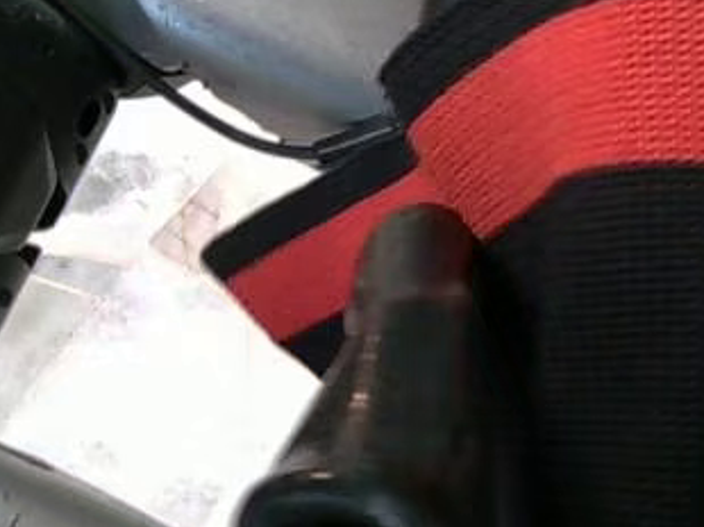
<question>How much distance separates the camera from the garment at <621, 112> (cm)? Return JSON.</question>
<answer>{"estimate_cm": 6.3}</answer>
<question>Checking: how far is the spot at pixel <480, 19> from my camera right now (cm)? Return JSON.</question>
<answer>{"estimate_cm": 7.2}</answer>
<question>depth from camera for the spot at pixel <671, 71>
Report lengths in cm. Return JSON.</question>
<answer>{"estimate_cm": 6.2}</answer>
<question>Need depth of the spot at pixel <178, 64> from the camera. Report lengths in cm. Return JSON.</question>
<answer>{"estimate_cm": 33.1}</answer>
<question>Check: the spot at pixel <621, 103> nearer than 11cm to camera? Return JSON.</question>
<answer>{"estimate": true}</answer>
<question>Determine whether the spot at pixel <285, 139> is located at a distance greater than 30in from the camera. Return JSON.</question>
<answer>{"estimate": false}</answer>
